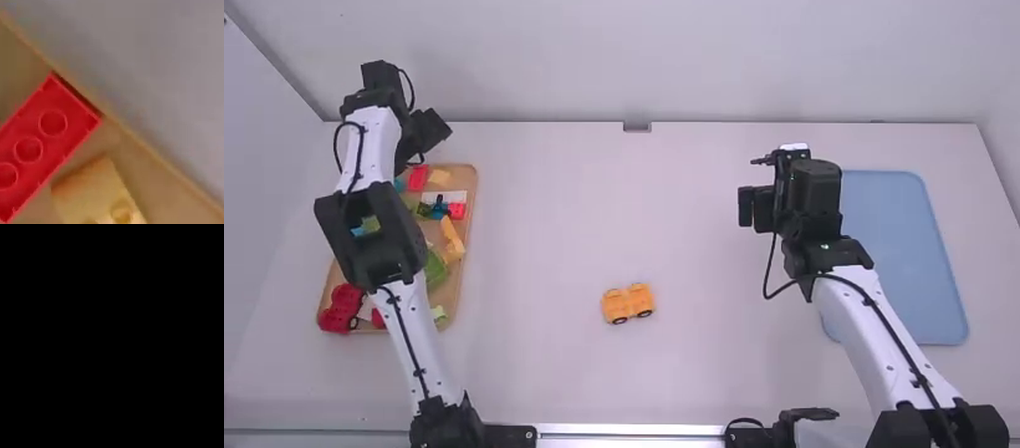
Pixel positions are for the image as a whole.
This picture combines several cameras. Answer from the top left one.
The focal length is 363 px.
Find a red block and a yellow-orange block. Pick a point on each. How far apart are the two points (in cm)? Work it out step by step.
Red block: pixel (29, 148), depth: about 16.8 cm
Yellow-orange block: pixel (105, 220), depth: about 17.2 cm
Gap in the image plane: about 5.0 cm
Depth gap = 17.2 - 16.8 = 0.4 cm
Distance = sqrt(gap in the image plane^2 + depth gap^2) = sqrt(5.0^2 + 0.4^2) = 5.0 cm
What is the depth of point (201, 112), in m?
0.19
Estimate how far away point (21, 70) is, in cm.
17.4
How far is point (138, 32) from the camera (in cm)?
18.2
